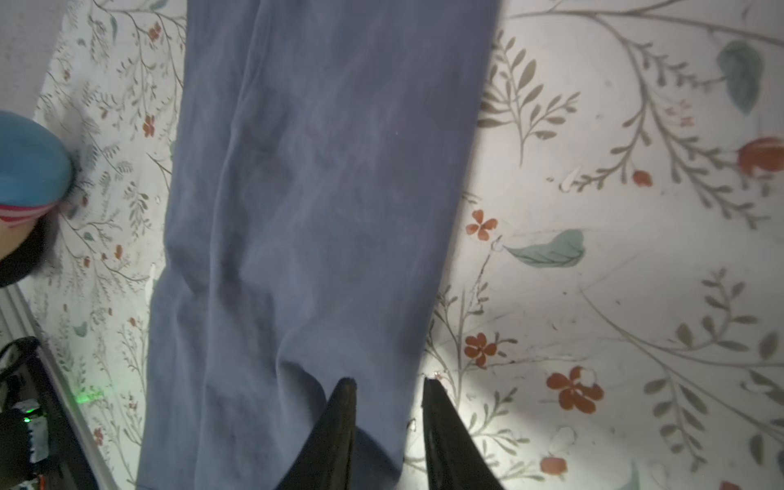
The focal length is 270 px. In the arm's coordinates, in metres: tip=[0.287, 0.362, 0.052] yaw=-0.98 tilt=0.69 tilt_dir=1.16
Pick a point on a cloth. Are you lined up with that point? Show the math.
Cloth: pixel (330, 96)
Where the gripper would land if lowered straight down: (421, 364)
Error right in the picture ~ -0.043 m
Error up in the picture ~ 0.125 m
Picture right, in the arm's axes = (cos(yaw), sin(yaw)) = (cos(-0.98), sin(-0.98)) = (0.557, -0.830)
Picture up, in the arm's axes = (-sin(yaw), cos(yaw)) = (0.830, 0.557)
Move = error right * picture right + error up * picture up = -0.043 * (0.557, -0.830) + 0.125 * (0.830, 0.557) = (0.080, 0.105) m
New position = tip + move = (0.287, 0.362) + (0.080, 0.105) = (0.367, 0.467) m
Distance to move = sqrt(0.080**2 + 0.105**2) = 0.132 m
Lined up (within 0.02 m)? 0.132 >= 0.02, so no
